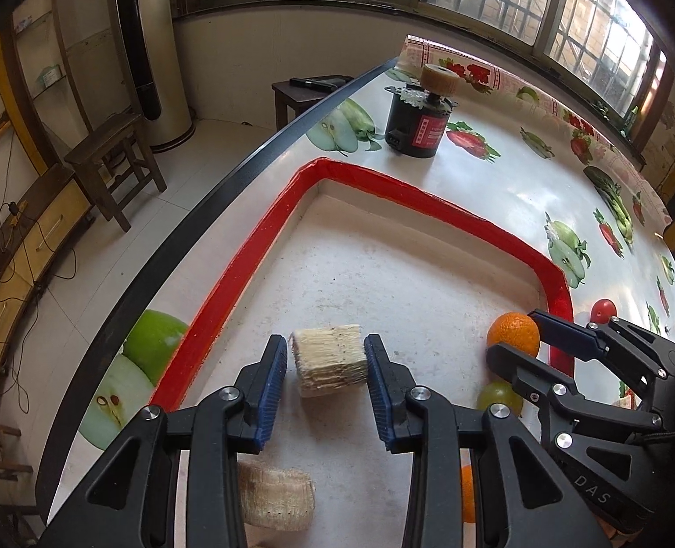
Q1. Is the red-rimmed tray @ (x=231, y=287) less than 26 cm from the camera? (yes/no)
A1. Yes

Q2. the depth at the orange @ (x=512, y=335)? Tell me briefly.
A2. Estimated at 12.3 cm.

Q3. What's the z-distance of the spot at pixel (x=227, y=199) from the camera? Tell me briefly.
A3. That's 18.0 cm.

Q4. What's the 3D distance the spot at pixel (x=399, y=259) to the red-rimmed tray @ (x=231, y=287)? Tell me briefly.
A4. approx 10.1 cm

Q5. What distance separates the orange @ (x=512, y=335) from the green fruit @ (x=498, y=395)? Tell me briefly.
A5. About 3.3 cm, straight-line.

